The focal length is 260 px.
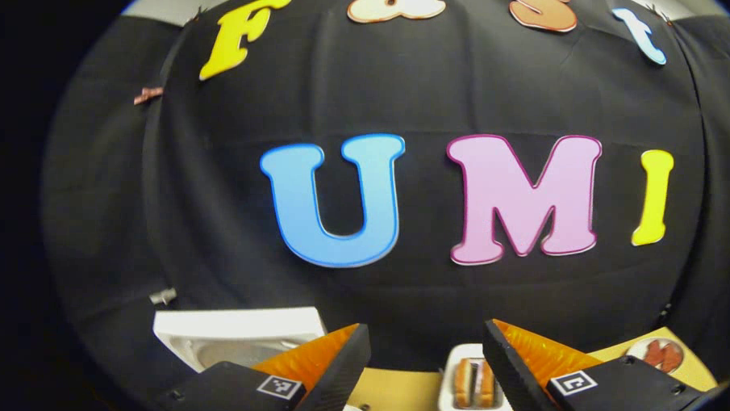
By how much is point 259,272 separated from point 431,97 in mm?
606

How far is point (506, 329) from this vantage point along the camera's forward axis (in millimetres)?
110

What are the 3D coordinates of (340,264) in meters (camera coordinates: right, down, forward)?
(-0.056, 0.145, 0.553)

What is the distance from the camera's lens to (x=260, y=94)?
53.4cm

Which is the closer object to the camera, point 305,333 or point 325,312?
point 305,333

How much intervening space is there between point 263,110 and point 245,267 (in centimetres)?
43.7

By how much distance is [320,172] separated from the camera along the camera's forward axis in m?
0.53

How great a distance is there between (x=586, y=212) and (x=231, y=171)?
0.83m

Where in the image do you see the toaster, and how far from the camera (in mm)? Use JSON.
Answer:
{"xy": [470, 395], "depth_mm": 281}

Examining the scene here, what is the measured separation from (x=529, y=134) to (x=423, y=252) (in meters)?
0.35

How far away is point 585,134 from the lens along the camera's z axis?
0.37 m

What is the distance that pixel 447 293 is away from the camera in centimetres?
51.2

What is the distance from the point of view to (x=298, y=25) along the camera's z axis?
488 mm

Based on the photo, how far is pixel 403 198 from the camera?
50.3 centimetres

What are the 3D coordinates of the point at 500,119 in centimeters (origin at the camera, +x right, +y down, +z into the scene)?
(25.7, -19.5, 42.7)

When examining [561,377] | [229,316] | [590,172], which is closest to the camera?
[561,377]

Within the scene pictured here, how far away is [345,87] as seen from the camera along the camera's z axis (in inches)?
19.40

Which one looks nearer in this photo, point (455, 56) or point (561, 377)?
point (561, 377)
